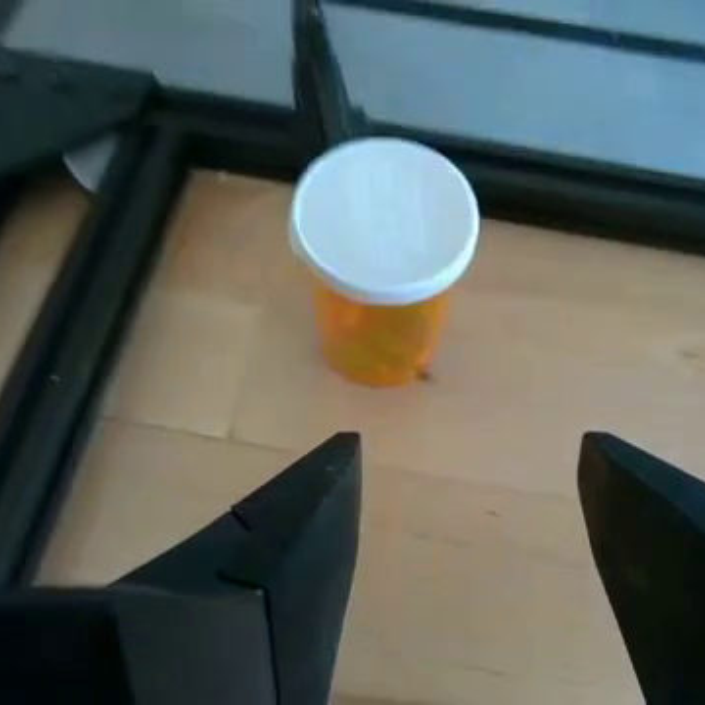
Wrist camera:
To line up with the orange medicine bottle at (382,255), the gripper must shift left.
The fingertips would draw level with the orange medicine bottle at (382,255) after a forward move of 50 millimeters.
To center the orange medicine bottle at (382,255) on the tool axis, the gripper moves 16 millimeters to the left and 27 millimeters up.
